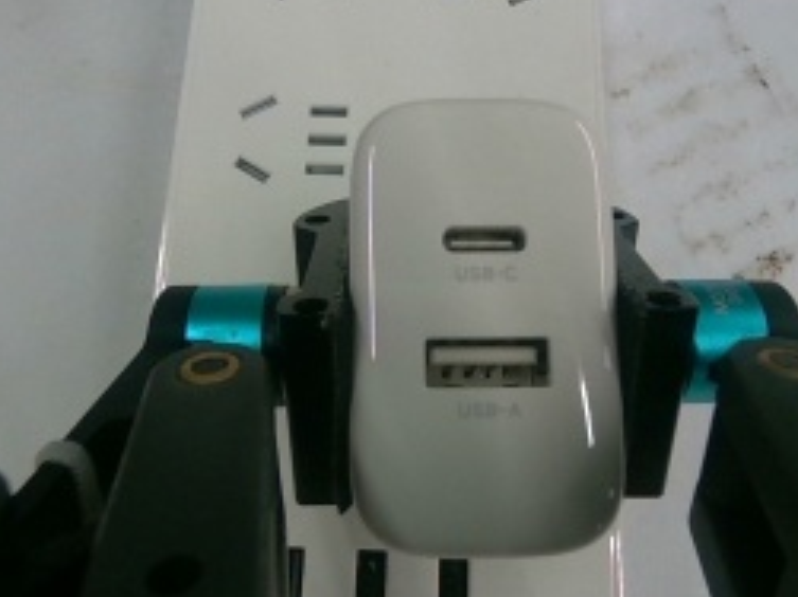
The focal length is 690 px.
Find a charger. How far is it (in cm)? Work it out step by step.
Pixel: (484, 430)
Opposite edges: (486, 103), (486, 554)
Size in the image = 554 - 103 = 451 px
Real size: about 5.9 cm
Depth = focal length * real size / size in the image = 690 * 5.9 / 451 = 9.0 cm
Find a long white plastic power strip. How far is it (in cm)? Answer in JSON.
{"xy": [367, 14], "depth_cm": 14.5}
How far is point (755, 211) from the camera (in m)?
0.165
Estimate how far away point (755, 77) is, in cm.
17.4
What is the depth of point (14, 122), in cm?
17.1
